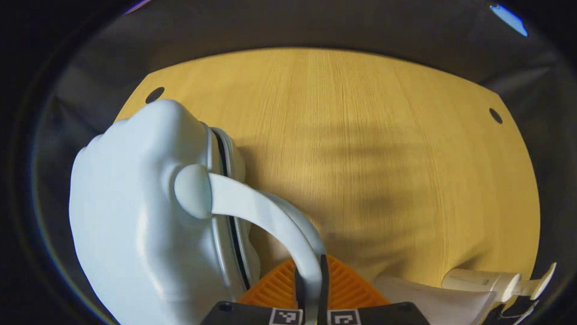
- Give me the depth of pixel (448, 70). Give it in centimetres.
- 31.8 centimetres
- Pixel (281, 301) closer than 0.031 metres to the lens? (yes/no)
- no
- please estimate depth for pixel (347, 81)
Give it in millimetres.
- 307 millimetres
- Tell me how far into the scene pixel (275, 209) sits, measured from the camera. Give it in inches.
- 4.5 inches
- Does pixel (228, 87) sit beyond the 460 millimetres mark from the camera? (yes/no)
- no
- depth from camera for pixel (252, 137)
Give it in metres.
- 0.267 metres
